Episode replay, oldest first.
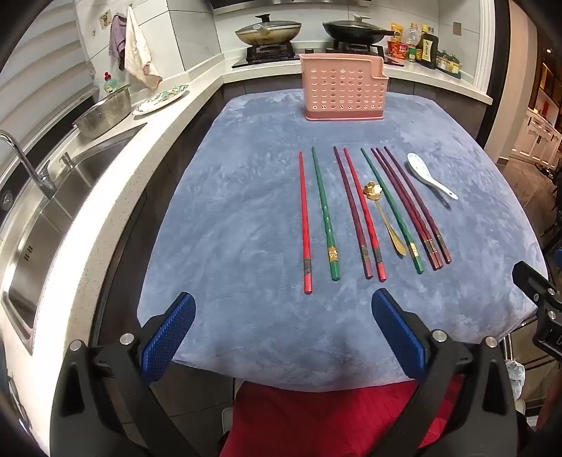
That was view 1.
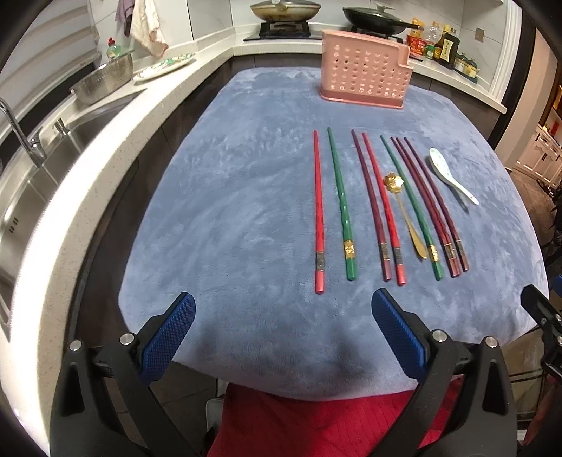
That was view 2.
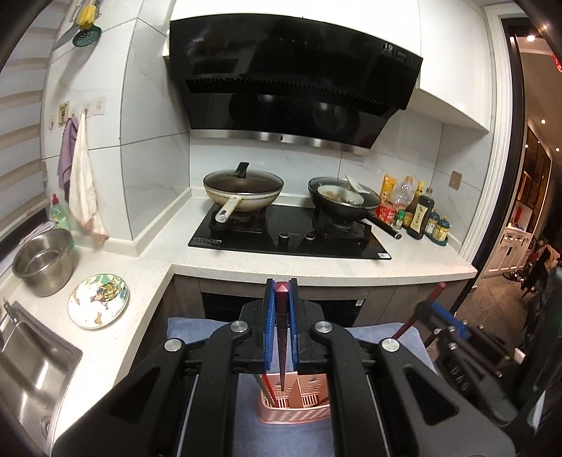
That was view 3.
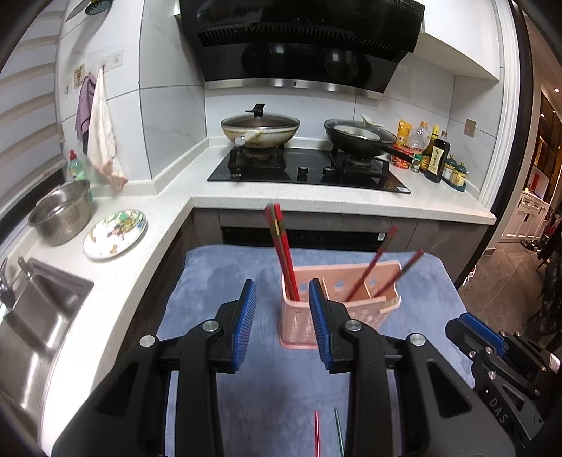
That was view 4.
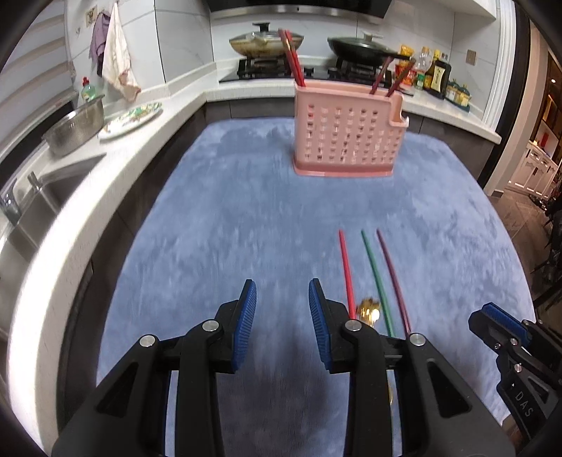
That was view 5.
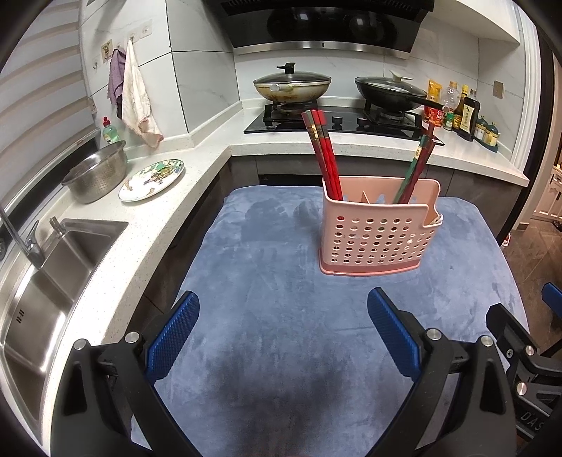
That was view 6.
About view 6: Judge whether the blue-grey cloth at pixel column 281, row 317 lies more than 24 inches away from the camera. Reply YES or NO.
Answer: NO
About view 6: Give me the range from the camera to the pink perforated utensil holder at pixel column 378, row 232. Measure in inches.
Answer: The pink perforated utensil holder at pixel column 378, row 232 is at a depth of 11 inches.
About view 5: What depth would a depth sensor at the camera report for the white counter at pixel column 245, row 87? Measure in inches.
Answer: Along the camera's viewing axis, the white counter at pixel column 245, row 87 is 23 inches out.
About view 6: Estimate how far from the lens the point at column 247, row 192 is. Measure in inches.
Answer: The estimated depth of the point at column 247, row 192 from the camera is 21 inches.
